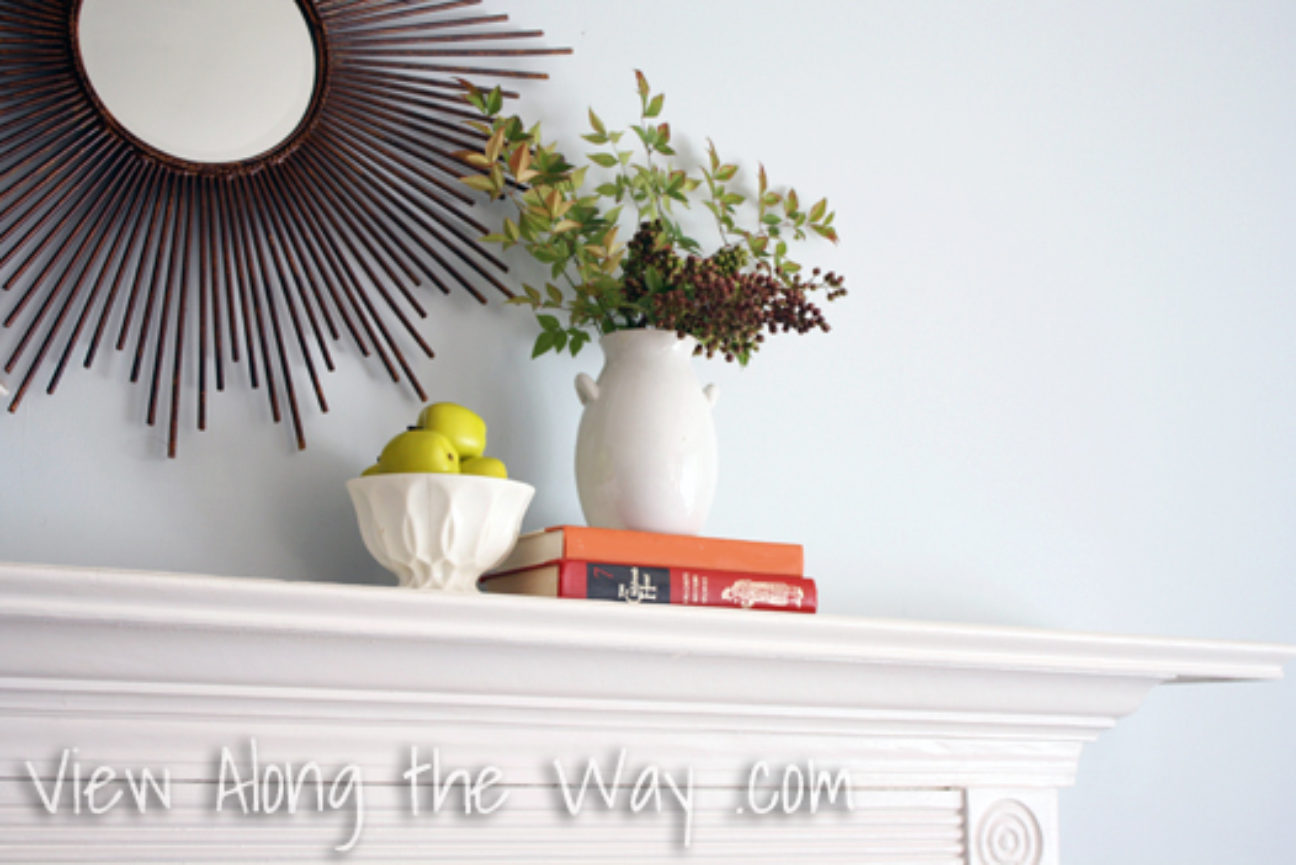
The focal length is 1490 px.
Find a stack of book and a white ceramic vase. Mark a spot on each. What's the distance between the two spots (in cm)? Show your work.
Stack of book: at (656, 570), depth ≈ 130.7 cm
White ceramic vase: at (646, 437), depth ≈ 140.5 cm
Offset in the image plane ≈ 11.7 cm
Depth offset = 140.5 - 130.7 = 9.8 cm
Straight-line distance = √(offset in the image plane² + depth offset²) = √(11.7² + 9.8²) = 15.3 cm
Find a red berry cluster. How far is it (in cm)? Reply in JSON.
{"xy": [720, 294], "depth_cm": 137.0}
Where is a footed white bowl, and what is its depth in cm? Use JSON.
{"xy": [439, 526], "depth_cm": 127.7}
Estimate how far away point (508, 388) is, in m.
1.53
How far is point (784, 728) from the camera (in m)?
1.37
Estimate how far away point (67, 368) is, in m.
1.38
